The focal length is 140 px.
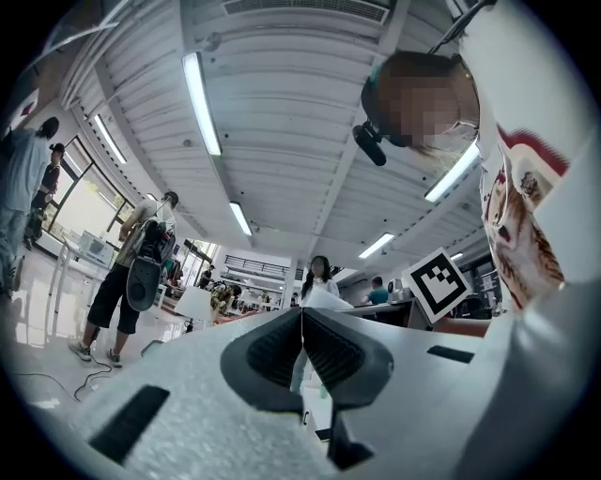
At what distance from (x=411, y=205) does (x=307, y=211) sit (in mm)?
2075

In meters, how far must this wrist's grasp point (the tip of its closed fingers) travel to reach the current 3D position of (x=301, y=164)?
2.208

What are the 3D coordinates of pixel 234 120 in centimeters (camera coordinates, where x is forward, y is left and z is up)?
(142.9, 86.1, 155.2)

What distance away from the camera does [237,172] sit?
87.93 inches

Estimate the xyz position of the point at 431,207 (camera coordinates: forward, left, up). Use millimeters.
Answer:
(2150, -2561, 612)

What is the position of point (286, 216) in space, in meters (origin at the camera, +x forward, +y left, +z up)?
(3.178, 0.304, 0.519)

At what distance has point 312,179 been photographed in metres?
2.203

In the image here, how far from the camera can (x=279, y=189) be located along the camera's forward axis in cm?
249.9

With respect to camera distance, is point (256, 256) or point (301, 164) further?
point (256, 256)

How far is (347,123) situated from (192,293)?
2.166 meters

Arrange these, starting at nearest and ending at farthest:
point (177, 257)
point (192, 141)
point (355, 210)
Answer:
1. point (192, 141)
2. point (355, 210)
3. point (177, 257)

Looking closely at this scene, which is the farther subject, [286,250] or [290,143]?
[286,250]

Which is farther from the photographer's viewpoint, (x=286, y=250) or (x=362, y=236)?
(x=286, y=250)

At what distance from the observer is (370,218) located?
2.782 metres

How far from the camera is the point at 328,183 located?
221.8 centimetres

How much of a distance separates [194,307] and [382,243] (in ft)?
10.241

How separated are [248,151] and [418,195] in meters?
2.896

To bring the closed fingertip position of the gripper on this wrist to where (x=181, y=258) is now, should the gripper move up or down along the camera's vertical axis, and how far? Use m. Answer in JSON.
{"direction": "down", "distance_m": 0.820}

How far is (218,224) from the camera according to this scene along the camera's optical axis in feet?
12.979

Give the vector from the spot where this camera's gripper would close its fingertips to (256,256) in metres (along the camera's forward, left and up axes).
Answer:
(5.363, 1.735, -0.647)

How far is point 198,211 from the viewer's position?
11.362 ft

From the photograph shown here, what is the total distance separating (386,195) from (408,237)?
1.511 meters

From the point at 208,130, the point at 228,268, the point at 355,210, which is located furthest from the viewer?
the point at 228,268

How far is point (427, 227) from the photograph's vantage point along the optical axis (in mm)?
2623

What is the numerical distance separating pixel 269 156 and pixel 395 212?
2.517 meters

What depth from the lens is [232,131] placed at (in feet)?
5.157

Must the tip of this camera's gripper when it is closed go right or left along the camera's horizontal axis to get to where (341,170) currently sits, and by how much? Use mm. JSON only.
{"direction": "right", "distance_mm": 568}
